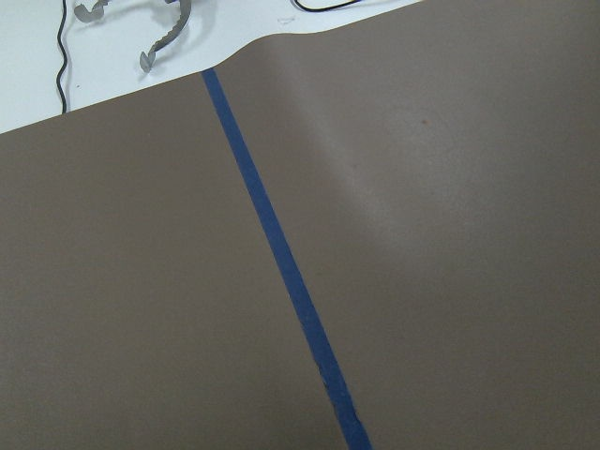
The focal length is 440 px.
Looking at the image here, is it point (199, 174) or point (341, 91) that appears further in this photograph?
point (341, 91)

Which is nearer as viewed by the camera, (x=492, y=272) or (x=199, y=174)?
(x=492, y=272)

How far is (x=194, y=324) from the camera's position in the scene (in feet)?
0.760

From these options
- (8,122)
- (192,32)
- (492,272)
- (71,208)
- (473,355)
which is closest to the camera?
(473,355)

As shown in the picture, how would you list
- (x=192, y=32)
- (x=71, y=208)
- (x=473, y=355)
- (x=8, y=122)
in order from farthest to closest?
(x=192, y=32) → (x=8, y=122) → (x=71, y=208) → (x=473, y=355)

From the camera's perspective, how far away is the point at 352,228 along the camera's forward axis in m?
0.254

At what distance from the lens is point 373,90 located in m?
0.310

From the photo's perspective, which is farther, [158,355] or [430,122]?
[430,122]

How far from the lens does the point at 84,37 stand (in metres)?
0.531

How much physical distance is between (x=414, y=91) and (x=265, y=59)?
0.375ft

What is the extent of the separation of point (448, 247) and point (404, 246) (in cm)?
2.4

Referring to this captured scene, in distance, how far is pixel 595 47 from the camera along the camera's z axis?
31.6cm

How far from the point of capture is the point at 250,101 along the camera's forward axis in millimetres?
312

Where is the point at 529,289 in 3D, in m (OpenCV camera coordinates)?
(0.120, 0.032, 0.228)

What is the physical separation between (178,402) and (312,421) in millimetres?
66

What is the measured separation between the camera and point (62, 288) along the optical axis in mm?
248

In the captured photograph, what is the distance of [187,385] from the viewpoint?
216 millimetres

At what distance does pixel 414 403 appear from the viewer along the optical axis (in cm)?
20.5

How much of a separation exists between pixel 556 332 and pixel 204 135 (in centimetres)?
23.9

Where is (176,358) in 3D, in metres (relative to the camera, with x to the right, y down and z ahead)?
(-0.063, 0.067, 0.223)

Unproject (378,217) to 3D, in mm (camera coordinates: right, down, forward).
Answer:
(46, -6, 256)

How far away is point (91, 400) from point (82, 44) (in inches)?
18.29

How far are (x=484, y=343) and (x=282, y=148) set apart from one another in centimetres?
16.7
